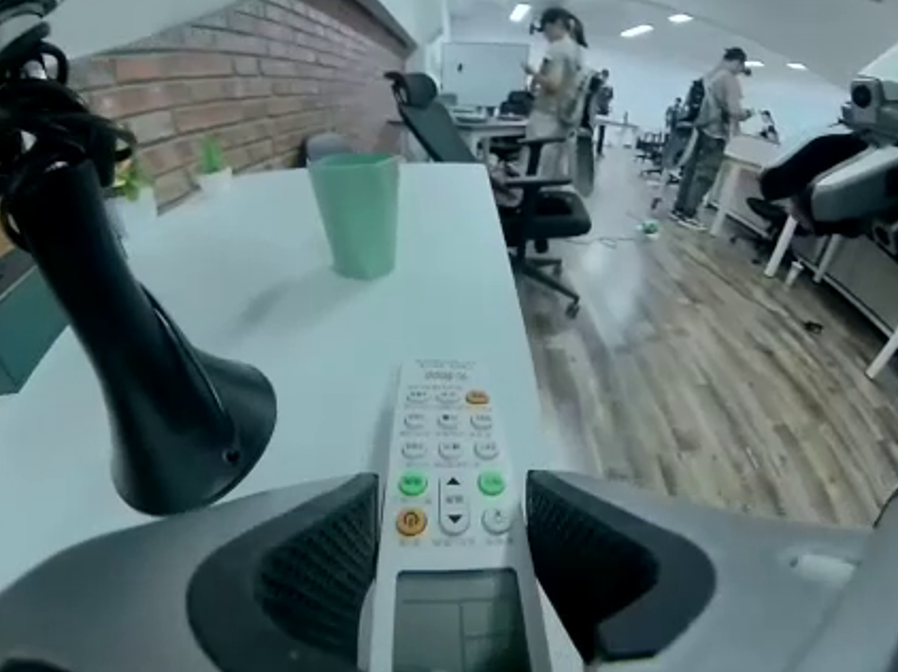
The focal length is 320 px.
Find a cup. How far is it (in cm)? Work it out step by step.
Pixel: (354, 213)
Opposite edges: (322, 217), (396, 217)
Size in the image = 396 − 322 = 74 px
Real size ≈ 5.7 cm
Distance = focal length × real size ÷ size in the image = 320 × 5.7 ÷ 74 = 24.6 cm
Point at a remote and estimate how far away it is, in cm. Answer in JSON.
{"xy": [454, 498], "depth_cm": 10.4}
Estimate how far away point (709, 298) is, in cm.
169.8
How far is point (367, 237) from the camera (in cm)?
24.1
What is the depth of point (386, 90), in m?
1.993
